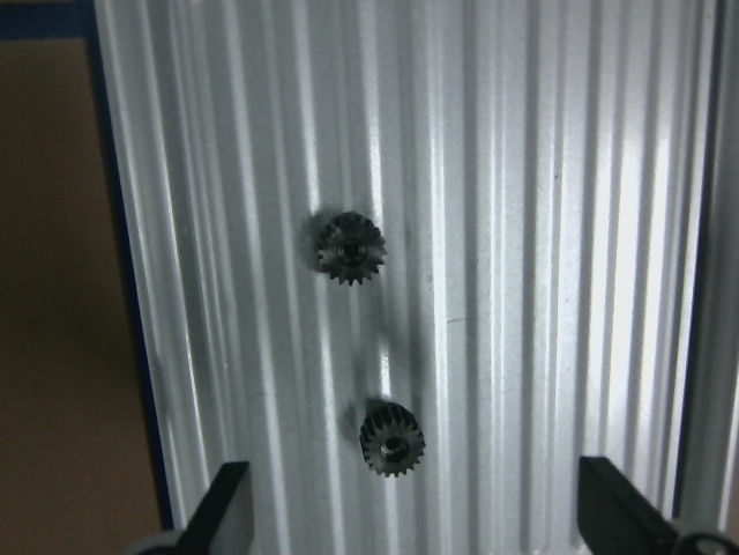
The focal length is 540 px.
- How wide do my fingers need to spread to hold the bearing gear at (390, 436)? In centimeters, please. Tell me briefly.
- The physical width of the bearing gear at (390, 436) comes out to 2.1 centimeters.
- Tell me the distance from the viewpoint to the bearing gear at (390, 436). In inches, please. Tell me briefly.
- The camera sees the bearing gear at (390, 436) at a depth of 7.3 inches.
